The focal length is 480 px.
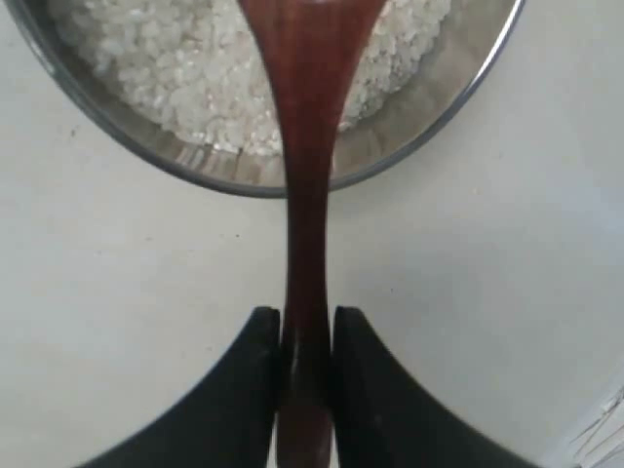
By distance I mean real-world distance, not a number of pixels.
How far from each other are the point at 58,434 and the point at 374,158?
19.3cm

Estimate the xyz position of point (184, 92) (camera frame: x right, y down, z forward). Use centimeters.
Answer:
(-3.4, -3.3, 12.9)

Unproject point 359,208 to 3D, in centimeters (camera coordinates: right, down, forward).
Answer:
(2.4, -0.3, 23.7)

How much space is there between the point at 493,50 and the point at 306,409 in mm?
114

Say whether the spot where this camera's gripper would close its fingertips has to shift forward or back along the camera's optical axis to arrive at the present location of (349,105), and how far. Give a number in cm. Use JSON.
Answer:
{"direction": "forward", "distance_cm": 3.4}

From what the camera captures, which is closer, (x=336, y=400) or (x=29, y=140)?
(x=336, y=400)

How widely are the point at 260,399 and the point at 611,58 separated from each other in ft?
0.92

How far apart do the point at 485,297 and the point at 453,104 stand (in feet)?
0.68

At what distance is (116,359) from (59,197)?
0.08 metres

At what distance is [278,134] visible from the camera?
147mm

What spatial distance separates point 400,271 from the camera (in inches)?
10.71

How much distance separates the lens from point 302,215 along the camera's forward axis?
0.306 ft

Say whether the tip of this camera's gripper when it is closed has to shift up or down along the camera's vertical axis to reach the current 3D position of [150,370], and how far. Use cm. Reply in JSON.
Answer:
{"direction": "down", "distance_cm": 4.1}

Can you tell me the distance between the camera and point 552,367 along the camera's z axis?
1.349ft

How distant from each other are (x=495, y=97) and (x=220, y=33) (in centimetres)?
16.1

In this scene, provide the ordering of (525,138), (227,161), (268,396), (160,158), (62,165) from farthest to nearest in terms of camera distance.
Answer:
(525,138) → (62,165) → (227,161) → (160,158) → (268,396)

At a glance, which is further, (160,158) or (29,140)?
(29,140)

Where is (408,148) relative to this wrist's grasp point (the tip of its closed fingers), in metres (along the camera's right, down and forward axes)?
(0.030, -0.052, 0.028)

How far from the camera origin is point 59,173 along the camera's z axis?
169 millimetres

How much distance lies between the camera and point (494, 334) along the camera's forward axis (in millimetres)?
348

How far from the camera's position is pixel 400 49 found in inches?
6.12

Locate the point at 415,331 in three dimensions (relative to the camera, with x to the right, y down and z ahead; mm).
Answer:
(66, 74, 305)

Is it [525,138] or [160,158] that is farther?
[525,138]

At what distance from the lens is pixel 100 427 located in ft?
0.76

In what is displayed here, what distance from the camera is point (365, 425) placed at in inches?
2.82

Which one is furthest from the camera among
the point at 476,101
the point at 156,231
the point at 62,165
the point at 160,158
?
the point at 476,101

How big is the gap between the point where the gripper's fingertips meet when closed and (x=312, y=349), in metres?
0.02
